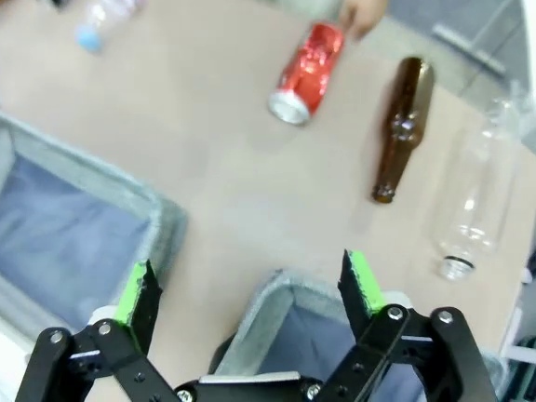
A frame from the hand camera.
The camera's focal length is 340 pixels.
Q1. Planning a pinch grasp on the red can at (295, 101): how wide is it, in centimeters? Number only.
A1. 5.0

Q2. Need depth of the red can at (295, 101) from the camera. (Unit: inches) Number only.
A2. 14.1

